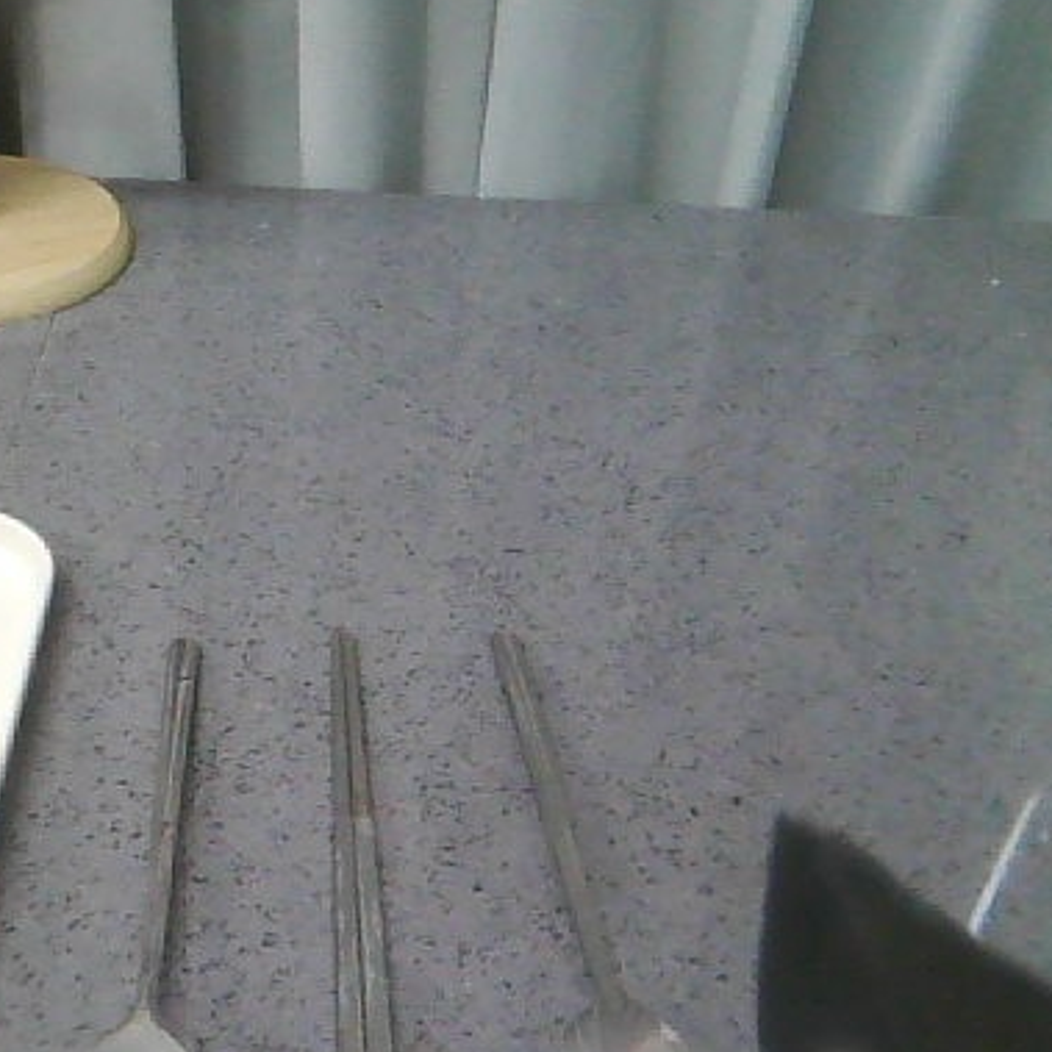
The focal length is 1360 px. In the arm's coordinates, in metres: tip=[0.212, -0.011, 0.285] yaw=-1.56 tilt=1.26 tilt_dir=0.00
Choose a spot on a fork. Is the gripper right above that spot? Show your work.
Fork: pixel (148, 1022)
Where the gripper would land: below the picture
Gap right in the picture: about -0.047 m
Gap up in the picture: about 0.104 m
Picture right, in the arm's axes = (cos(yaw), sin(yaw)) = (cos(-1.56), sin(-1.56)) = (0.011, -1.000)
Picture up, in the arm's axes = (-sin(yaw), cos(yaw)) = (1.000, 0.011)
Move = gap right * picture right + gap up * picture up = -0.047 * (0.011, -1.000) + 0.104 * (1.000, 0.011) = (0.103, 0.048) m
Goal = tip + move = (0.212, -0.011) + (0.103, 0.048) = (0.315, 0.037) m
Length of the move = sqrt(0.103^2 + 0.048^2) = 0.114 m
Lined up (within 0.02 m)? 0.114 >= 0.02, so no
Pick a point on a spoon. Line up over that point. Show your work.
Spoon: pixel (595, 970)
Where the gripper would land: below the picture
Gap right in the picture: about 0.055 m
Gap up in the picture: about 0.128 m
Picture right, in the arm's axes = (cos(yaw), sin(yaw)) = (cos(-1.56), sin(-1.56)) = (0.011, -1.000)
Picture up, in the arm's axes = (-sin(yaw), cos(yaw)) = (1.000, 0.011)
Move = gap right * picture right + gap up * picture up = 0.055 * (0.011, -1.000) + 0.128 * (1.000, 0.011) = (0.129, -0.054) m
Goal = tip + move = (0.212, -0.011) + (0.129, -0.054) = (0.341, -0.065) m
Length of the move = sqrt(0.129^2 + (-0.054)^2) = 0.140 m
Lined up already (within 0.02 m)? 0.140 >= 0.02, so no
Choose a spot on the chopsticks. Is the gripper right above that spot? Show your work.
Chopsticks: pixel (356, 953)
Where the gripper would land: below the picture
Gap right in the picture: about -0.002 m
Gap up in the picture: about 0.132 m
Picture right, in the arm's axes = (cos(yaw), sin(yaw)) = (cos(-1.56), sin(-1.56)) = (0.011, -1.000)
Picture up, in the arm's axes = (-sin(yaw), cos(yaw)) = (1.000, 0.011)
Move = gap right * picture right + gap up * picture up = -0.002 * (0.011, -1.000) + 0.132 * (1.000, 0.011) = (0.132, 0.003) m
Goal = tip + move = (0.212, -0.011) + (0.132, 0.003) = (0.344, -0.008) m
Length of the move = sqrt(0.132^2 + 0.003^2) = 0.132 m
Lined up (within 0.02 m)? 0.132 >= 0.02, so no
